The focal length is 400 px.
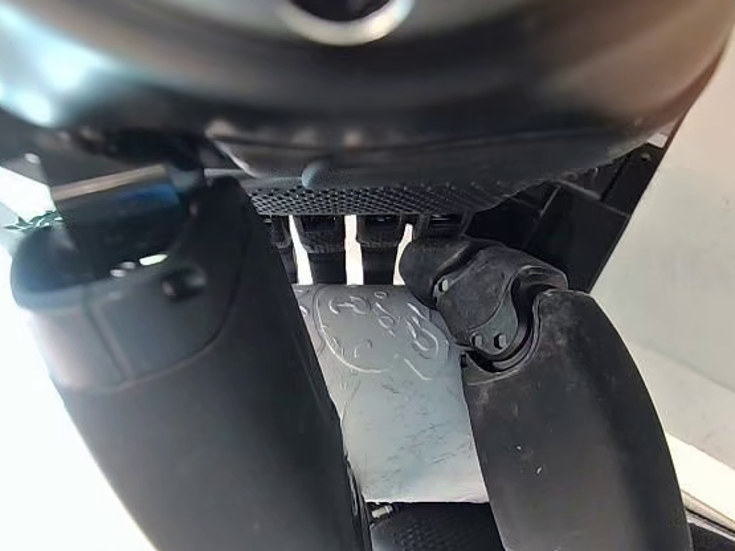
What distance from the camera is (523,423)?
0.268ft

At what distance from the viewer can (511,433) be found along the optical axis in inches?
3.23

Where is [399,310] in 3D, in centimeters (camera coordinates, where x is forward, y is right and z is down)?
(9.6, 0.7, 0.9)

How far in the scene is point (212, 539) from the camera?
5.9cm

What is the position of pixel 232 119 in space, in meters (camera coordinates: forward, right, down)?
(0.047, -0.016, -0.018)

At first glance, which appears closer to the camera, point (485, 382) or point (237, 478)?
point (237, 478)

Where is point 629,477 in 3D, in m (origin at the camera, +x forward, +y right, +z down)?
(0.076, 0.049, 0.038)

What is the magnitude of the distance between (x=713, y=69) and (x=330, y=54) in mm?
68

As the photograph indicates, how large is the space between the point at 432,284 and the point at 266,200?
0.044 metres

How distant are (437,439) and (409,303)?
0.102 ft

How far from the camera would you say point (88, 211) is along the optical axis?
0.049m

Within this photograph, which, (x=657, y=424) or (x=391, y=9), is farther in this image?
(x=657, y=424)

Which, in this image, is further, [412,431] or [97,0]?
[412,431]

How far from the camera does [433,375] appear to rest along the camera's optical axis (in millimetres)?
88

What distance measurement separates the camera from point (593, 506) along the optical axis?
0.077 metres

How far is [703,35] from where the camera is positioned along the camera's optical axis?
5.3cm

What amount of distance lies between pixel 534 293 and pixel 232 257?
0.198 feet

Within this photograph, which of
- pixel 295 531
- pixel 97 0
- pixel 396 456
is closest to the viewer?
pixel 97 0

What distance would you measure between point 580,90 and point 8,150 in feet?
0.235

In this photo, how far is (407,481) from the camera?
8.6 cm

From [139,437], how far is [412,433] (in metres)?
0.054

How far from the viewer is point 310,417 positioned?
0.066m

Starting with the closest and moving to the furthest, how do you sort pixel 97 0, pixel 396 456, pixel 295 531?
pixel 97 0 → pixel 295 531 → pixel 396 456
